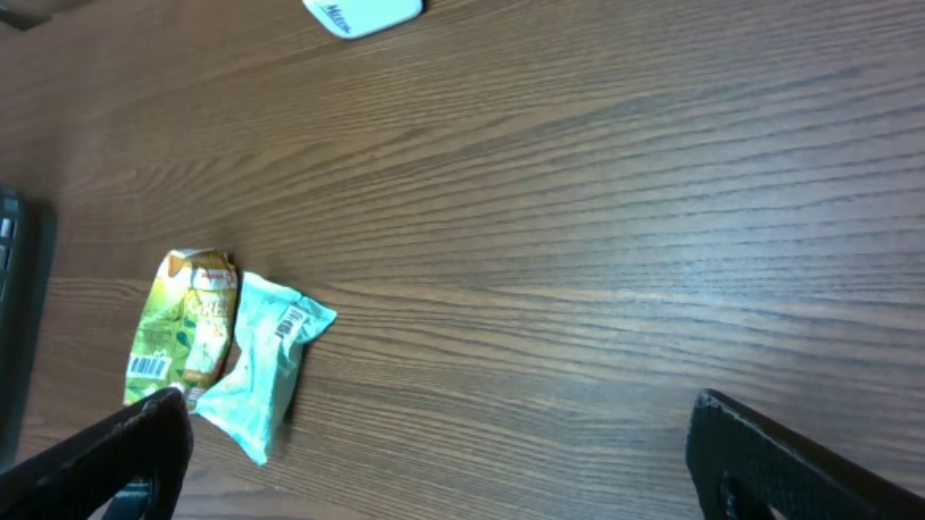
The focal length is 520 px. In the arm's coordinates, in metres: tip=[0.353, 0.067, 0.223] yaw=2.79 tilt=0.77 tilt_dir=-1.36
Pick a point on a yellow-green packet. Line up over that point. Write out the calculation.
Yellow-green packet: at (184, 327)
Where the gripper would land: (622, 363)
Gap right in the picture ≈ -0.336 m
Gap up in the picture ≈ 0.019 m
Picture right, in the arm's axes = (cos(yaw), sin(yaw)) = (cos(2.79), sin(2.79)) = (-0.939, 0.344)
Picture up, in the arm's axes = (-sin(yaw), cos(yaw)) = (-0.344, -0.939)
Move = gap right × picture right + gap up × picture up = -0.336 × (-0.939, 0.344) + 0.019 × (-0.344, -0.939) = (0.309, -0.133) m
Goal = tip + move = (0.353, 0.067) + (0.309, -0.133) = (0.662, -0.066) m
Length of the move = √(0.309² + (-0.133)²) = 0.336 m
Lined up before moving (within 0.02 m)? 0.336 ≥ 0.02, so no
